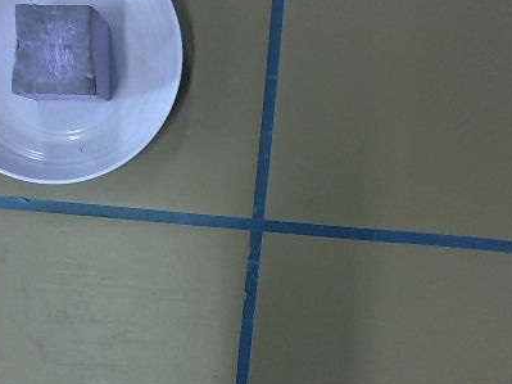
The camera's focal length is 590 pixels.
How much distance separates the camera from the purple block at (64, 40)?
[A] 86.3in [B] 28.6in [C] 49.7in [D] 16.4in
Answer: [D] 16.4in
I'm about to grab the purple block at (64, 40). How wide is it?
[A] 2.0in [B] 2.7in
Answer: [B] 2.7in
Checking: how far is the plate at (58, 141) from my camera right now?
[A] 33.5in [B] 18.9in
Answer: [B] 18.9in
